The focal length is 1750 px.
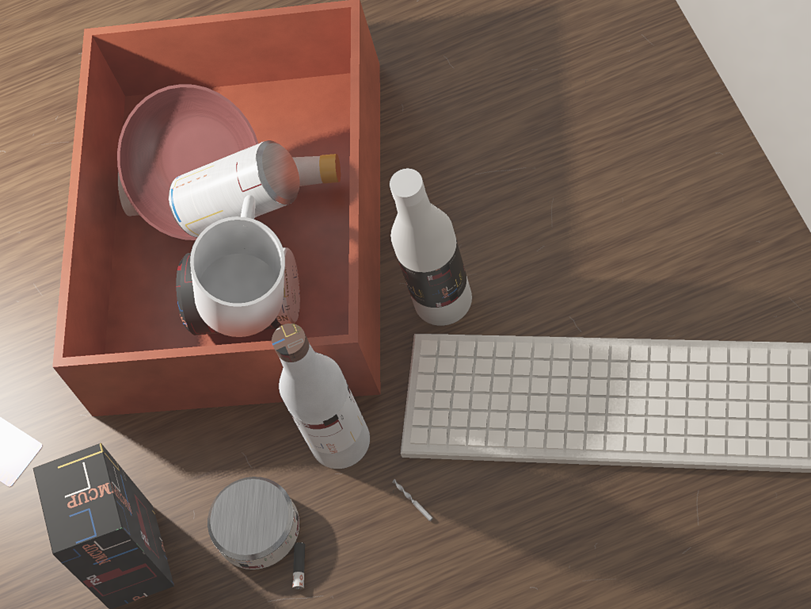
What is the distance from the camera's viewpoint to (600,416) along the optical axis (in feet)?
5.507

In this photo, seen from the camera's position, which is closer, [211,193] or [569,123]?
[211,193]

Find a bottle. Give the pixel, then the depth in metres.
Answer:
(428, 253), 1.644 metres

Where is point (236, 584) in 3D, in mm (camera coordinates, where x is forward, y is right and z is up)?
(1680, -163, -269)

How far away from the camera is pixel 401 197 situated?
5.177ft

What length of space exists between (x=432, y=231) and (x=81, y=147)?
40.7 cm

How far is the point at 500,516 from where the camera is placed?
166.7 centimetres

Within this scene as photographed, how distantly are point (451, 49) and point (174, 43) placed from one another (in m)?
0.302

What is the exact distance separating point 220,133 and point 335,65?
18.1 centimetres

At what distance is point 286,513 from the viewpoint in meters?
1.667

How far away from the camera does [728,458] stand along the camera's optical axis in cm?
164.1

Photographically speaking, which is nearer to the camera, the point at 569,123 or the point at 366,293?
the point at 366,293

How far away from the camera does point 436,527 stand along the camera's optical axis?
1673mm

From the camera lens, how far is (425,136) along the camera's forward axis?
6.162ft

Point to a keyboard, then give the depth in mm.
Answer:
(610, 402), 1684 mm

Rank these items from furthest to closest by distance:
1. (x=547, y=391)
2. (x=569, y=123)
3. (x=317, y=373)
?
(x=569, y=123), (x=547, y=391), (x=317, y=373)

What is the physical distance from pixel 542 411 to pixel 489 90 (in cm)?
39.3

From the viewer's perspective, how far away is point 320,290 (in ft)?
5.936

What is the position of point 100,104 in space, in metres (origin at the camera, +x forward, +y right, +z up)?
(1.872, -0.327, 0.214)
